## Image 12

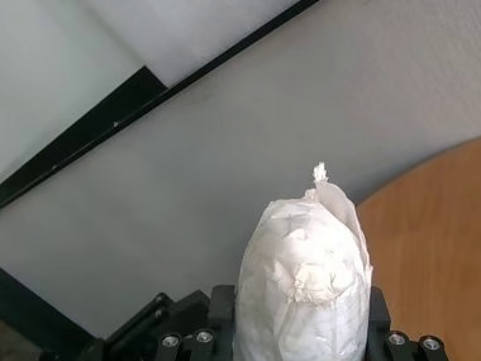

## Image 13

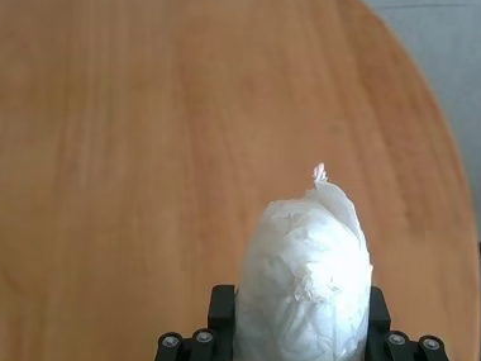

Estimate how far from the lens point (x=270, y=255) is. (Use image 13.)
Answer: The estimated depth of point (x=270, y=255) from the camera is 5.4 in.
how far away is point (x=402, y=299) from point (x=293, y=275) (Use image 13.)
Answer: The vector from point (x=293, y=275) to point (x=402, y=299) has a length of 5.1 in.
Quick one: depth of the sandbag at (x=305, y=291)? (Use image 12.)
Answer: The depth of the sandbag at (x=305, y=291) is 5.4 in.
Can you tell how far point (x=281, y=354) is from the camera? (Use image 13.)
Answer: The photo places point (x=281, y=354) at a depth of 5.3 in.
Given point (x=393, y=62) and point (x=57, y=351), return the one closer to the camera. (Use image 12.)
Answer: Between point (x=393, y=62) and point (x=57, y=351), the one closer to the camera is point (x=393, y=62).
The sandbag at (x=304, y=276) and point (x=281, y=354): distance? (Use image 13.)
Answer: The distance of the sandbag at (x=304, y=276) from point (x=281, y=354) is about 0.9 in.
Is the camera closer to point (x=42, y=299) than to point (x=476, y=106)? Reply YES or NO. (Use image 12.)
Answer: NO
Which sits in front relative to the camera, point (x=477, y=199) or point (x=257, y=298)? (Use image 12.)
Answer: Between point (x=477, y=199) and point (x=257, y=298), the one closer to the camera is point (x=257, y=298).
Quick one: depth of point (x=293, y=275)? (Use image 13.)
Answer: Point (x=293, y=275) is at a depth of 5.1 in.
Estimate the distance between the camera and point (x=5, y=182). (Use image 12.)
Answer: Seen from the camera, point (x=5, y=182) lies at a depth of 51.4 in.
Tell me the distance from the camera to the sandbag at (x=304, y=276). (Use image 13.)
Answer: The sandbag at (x=304, y=276) appears at a camera distance of 5.1 in.
